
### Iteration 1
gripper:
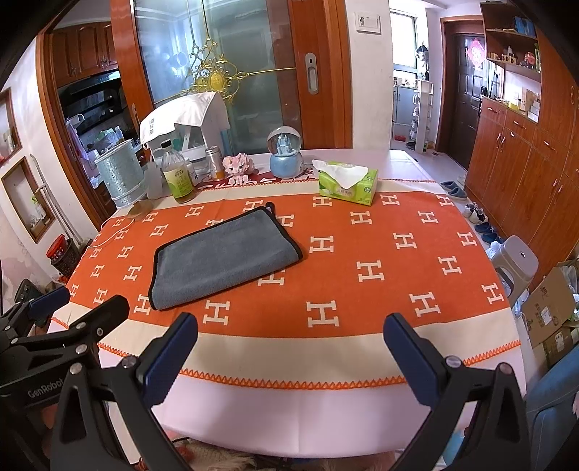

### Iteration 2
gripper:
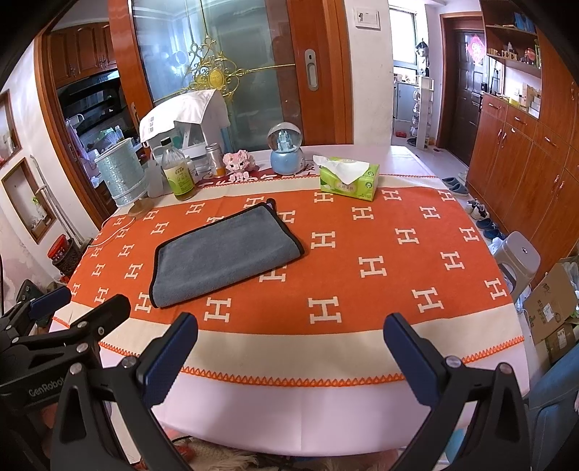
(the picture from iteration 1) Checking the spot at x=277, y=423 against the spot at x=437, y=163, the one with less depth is the spot at x=277, y=423.
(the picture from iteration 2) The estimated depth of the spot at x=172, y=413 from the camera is 22 cm.
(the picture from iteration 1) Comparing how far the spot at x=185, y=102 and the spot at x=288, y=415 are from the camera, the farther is the spot at x=185, y=102.
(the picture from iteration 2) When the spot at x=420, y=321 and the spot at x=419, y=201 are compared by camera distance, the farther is the spot at x=419, y=201.
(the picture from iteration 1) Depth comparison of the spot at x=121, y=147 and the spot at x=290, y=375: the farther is the spot at x=121, y=147.
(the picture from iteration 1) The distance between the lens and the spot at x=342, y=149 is 77 cm.
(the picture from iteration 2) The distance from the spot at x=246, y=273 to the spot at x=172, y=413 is 27 cm.
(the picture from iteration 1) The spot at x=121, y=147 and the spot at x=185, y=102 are 26 cm apart.
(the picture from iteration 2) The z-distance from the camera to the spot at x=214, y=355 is 29 cm.
